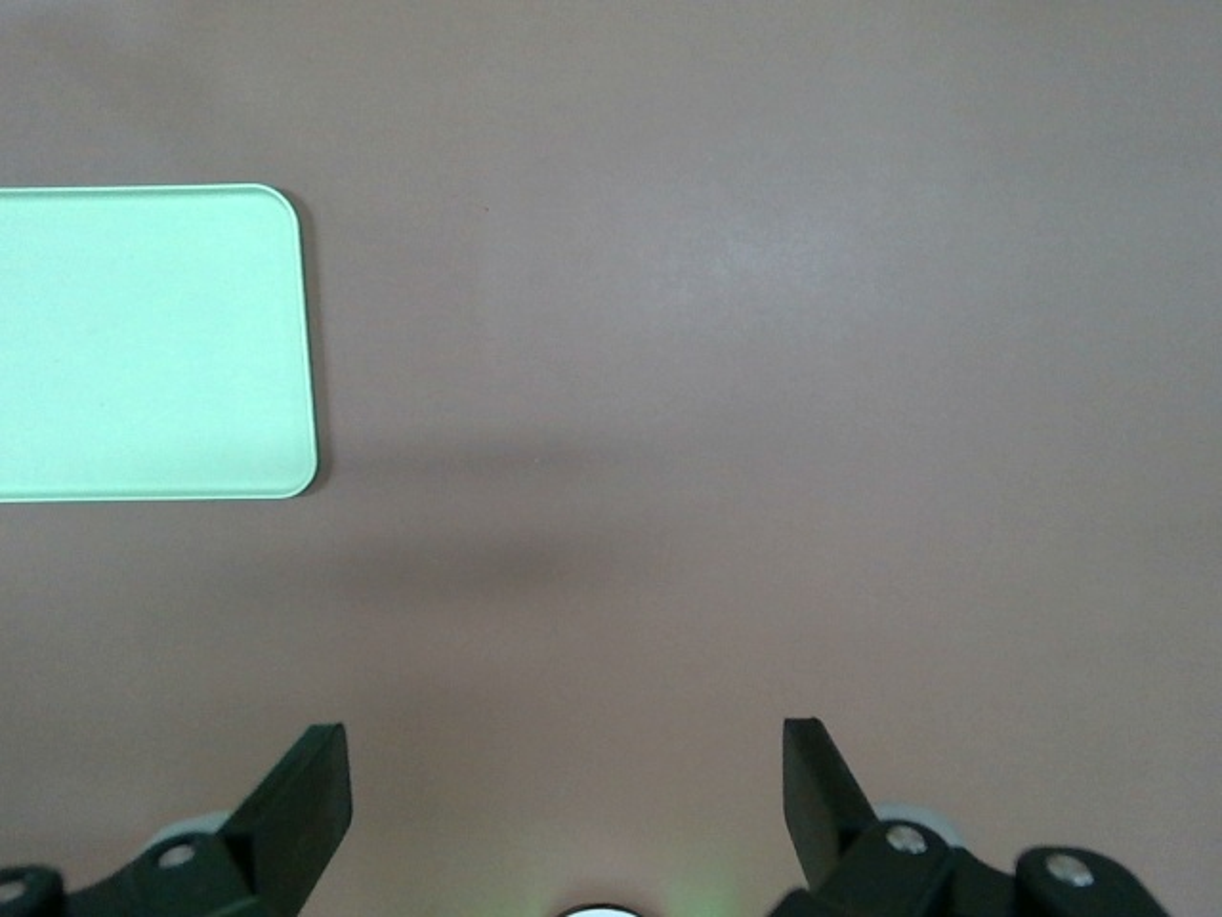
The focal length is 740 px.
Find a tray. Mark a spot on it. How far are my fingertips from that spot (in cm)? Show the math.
Where the fingertips would meet: pixel (566, 730), depth ≈ 16.4 cm
Tray: pixel (155, 352), depth ≈ 63.5 cm
Forward = object depth − fingertip depth = 63.5 − 16.4 = 47.1 cm
Right of the fingertips ≈ -38.8 cm
Down from the fingertips ≈ -15.4 cm
Distance = √(forward² + right² + down²) = √(47.1² + (-38.8)² + (-15.4)²) = 62.9 cm
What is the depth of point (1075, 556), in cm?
65.9
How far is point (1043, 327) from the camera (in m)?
0.627
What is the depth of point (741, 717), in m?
0.689
